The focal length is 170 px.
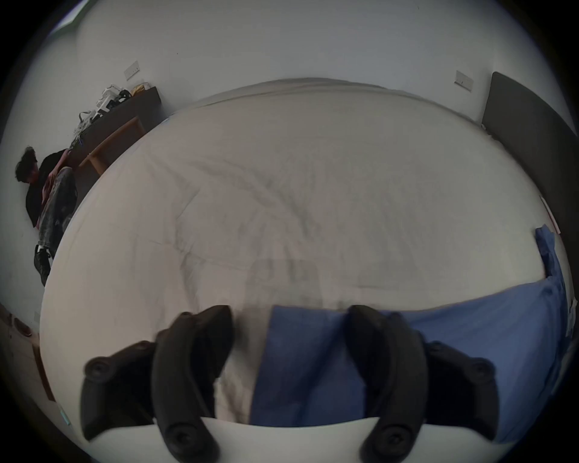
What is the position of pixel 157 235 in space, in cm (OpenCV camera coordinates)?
(-13.7, 0.3, 14.4)

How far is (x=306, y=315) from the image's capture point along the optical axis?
0.326 ft

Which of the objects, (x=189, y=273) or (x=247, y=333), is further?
(x=189, y=273)

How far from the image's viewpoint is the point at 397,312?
88 mm

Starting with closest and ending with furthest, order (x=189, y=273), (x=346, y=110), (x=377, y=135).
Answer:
(x=189, y=273) < (x=377, y=135) < (x=346, y=110)

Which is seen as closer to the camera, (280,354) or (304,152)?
(280,354)

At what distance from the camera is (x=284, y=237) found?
0.423ft

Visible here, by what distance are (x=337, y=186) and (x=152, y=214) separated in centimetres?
21.3

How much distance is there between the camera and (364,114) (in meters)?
0.293

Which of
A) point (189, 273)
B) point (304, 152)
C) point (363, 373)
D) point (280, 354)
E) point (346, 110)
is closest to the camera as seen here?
point (363, 373)

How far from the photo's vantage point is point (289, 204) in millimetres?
148

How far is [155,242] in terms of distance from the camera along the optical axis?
0.139 m

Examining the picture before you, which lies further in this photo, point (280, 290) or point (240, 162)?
point (240, 162)

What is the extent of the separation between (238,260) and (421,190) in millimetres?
195

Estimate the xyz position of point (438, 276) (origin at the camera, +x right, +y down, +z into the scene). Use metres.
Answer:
(0.113, 0.034, 0.095)

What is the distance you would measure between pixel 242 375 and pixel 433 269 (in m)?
0.151

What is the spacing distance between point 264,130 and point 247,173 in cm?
13.4

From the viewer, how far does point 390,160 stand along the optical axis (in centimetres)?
18.1

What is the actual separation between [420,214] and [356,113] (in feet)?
0.960

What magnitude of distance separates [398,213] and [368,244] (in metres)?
0.048

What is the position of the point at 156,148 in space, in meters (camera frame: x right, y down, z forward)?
(-0.344, -0.215, 0.318)

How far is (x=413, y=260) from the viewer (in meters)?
0.106

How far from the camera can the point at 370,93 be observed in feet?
1.544
